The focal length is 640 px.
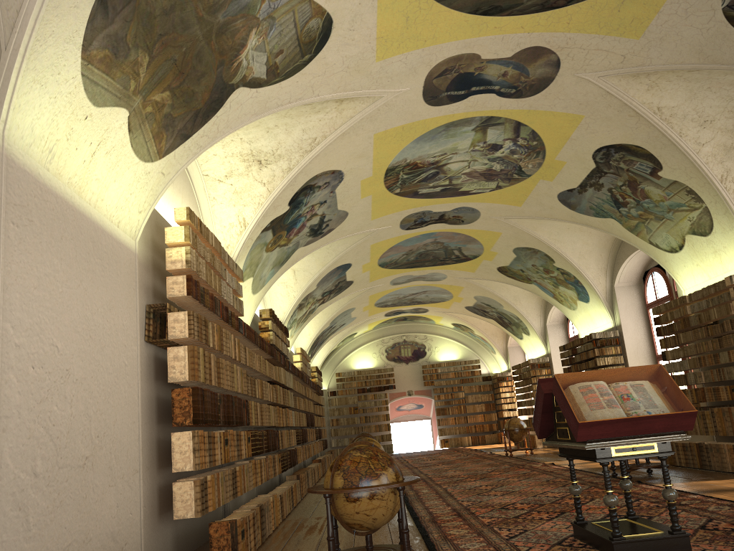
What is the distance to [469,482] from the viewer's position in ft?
51.4

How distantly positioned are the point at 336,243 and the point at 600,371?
12.5m

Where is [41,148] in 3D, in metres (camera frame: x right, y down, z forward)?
(-2.93, -1.26, 5.71)

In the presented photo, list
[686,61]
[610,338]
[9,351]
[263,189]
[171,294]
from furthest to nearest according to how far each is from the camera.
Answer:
[610,338]
[263,189]
[686,61]
[171,294]
[9,351]

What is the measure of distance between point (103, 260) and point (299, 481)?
10.0 metres

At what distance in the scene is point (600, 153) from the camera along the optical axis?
548 inches

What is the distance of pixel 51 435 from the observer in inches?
216

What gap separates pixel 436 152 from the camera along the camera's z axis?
1435cm

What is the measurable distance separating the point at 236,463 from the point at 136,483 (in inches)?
178

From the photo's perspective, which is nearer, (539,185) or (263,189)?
(263,189)

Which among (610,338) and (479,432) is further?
(479,432)

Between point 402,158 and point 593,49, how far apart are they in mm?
4833

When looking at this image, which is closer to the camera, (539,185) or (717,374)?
(717,374)

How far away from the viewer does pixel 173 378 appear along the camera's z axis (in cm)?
826

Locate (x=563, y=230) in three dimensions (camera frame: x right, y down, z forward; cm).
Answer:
(598, -176, 1940)

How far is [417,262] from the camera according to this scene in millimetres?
24202

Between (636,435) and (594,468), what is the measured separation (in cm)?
1051

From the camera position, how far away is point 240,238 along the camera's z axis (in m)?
12.6

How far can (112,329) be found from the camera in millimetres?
7076

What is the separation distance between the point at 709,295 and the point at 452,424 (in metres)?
24.0

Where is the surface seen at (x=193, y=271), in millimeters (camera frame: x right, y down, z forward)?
(-2402, -230, 8783)

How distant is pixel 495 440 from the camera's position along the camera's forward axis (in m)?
35.6

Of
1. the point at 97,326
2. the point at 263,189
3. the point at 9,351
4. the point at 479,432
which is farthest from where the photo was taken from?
the point at 479,432
